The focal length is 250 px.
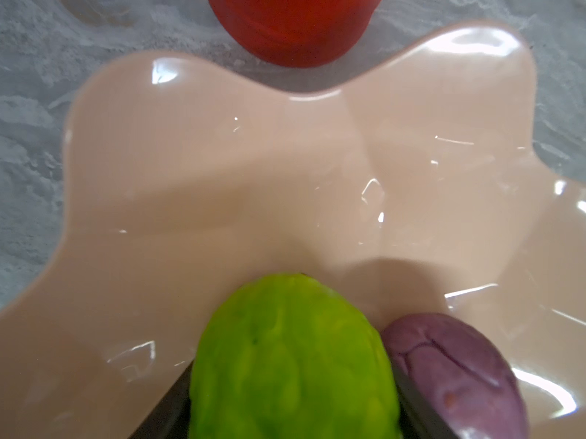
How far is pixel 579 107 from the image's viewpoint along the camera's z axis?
0.525ft

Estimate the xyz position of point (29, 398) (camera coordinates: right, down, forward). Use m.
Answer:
(-0.074, 0.047, 0.066)

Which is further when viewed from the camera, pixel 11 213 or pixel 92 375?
pixel 11 213

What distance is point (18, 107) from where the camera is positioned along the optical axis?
110 millimetres

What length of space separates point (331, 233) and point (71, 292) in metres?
0.090

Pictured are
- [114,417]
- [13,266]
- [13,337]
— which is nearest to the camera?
[13,337]

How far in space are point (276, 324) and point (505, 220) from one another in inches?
3.96

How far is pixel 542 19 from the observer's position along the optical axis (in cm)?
15.6

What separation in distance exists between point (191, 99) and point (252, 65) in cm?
7.9

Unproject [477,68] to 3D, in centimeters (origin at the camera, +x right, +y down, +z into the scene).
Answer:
(5.2, -4.0, 7.2)

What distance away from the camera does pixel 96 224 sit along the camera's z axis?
0.067 m

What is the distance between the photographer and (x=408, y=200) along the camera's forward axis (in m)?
0.104

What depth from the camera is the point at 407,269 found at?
117 millimetres

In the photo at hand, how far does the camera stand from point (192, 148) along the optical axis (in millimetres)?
69

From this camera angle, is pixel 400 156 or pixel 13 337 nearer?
pixel 13 337

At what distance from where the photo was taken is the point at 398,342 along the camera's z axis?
0.312ft

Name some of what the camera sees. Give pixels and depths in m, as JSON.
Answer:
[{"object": "bumpy green fruit", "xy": [288, 361], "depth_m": 0.063}]

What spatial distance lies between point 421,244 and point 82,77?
172mm
